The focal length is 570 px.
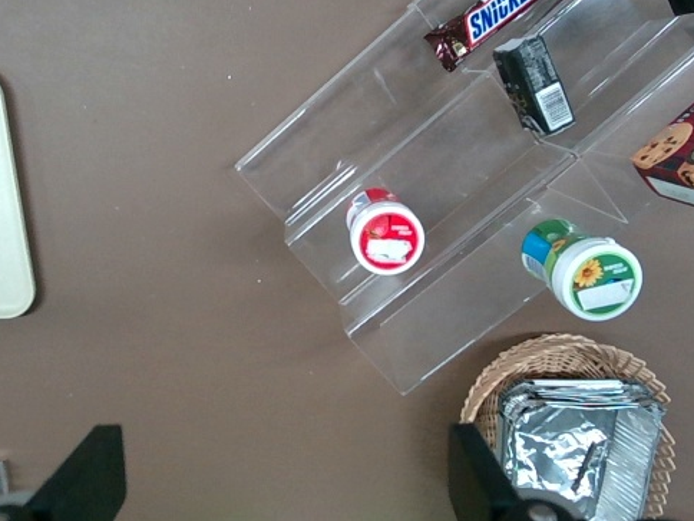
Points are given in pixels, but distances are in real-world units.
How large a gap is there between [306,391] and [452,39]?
1.280 ft

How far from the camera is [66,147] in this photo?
53.7cm

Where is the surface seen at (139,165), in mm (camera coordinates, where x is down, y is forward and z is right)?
(-93, 546, -203)

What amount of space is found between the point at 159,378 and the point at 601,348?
18.46 inches

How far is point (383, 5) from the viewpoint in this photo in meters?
0.516

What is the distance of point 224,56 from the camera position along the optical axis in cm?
51.9

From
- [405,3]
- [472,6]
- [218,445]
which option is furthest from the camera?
[218,445]

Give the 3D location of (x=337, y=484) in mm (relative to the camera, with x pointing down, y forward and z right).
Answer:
(258, 671, -11)

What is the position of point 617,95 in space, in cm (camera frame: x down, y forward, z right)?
(-15.6, 54.0, 25.4)

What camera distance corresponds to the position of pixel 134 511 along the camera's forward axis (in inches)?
26.91

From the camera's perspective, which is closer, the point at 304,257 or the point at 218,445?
the point at 304,257

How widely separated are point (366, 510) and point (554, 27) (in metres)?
0.556

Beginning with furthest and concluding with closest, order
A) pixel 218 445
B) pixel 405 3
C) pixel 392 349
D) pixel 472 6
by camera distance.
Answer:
pixel 218 445 > pixel 392 349 > pixel 405 3 > pixel 472 6

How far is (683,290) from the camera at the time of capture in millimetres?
624

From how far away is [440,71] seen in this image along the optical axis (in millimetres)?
536

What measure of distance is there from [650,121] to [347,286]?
0.318m

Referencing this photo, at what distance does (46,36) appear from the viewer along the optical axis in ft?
1.650

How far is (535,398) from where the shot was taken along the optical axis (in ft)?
1.945

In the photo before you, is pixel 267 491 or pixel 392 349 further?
pixel 267 491

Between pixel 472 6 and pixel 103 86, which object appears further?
pixel 103 86

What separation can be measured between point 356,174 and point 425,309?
0.480 ft

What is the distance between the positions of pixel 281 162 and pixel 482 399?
32.4 cm

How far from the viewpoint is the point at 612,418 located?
0.602m
